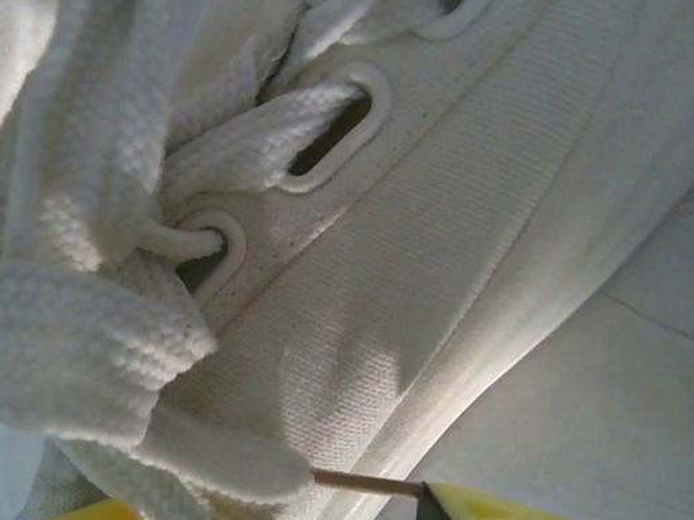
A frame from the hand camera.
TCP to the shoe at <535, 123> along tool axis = 1cm.
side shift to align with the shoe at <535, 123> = 3cm right.
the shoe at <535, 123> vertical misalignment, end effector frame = 6cm up.
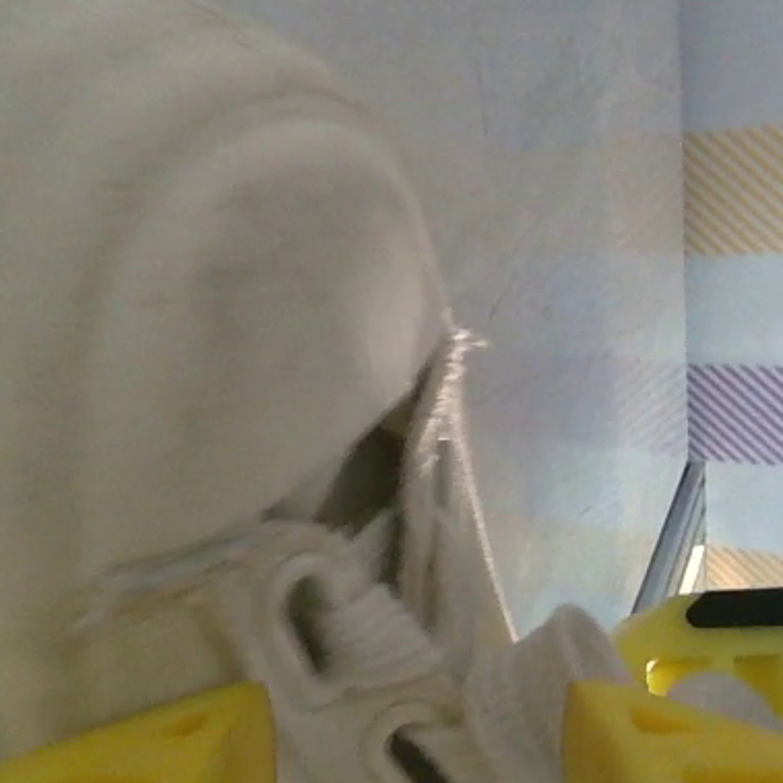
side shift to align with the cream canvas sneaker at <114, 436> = 3cm left.
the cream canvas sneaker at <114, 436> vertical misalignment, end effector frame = 4cm up.
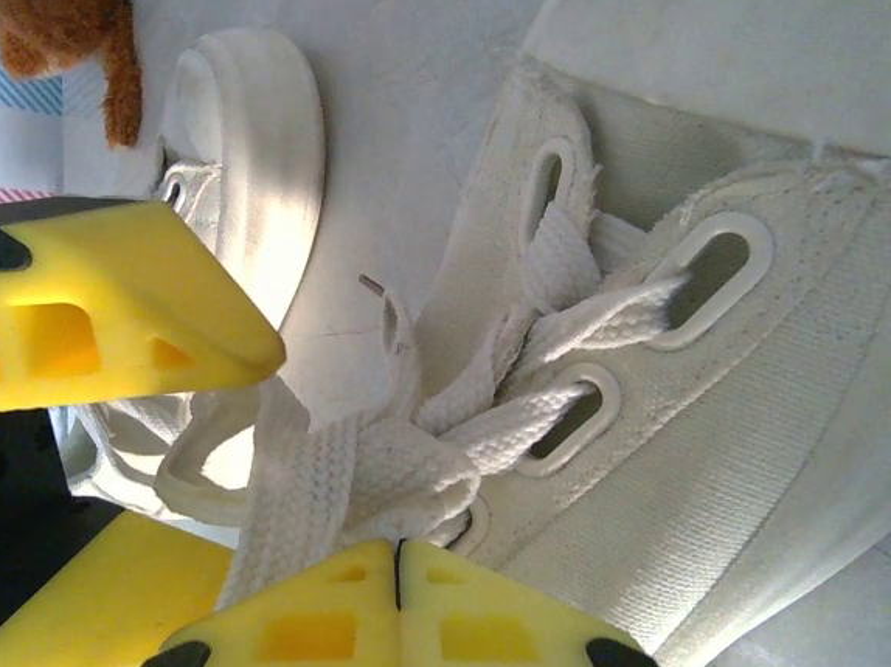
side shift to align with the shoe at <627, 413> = 4cm right.
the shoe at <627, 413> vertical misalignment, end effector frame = 2cm up.
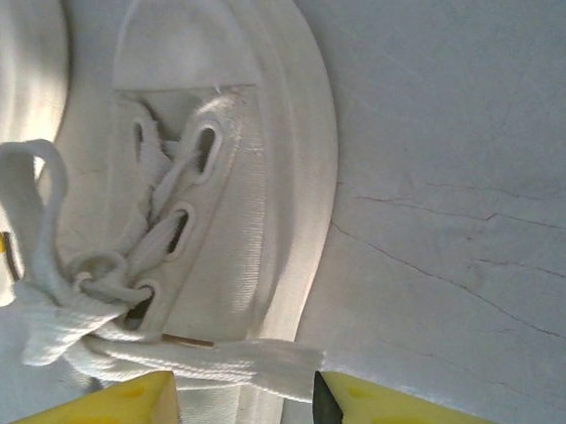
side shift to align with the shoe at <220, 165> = 1cm left.
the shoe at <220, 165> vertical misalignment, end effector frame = 3cm up.
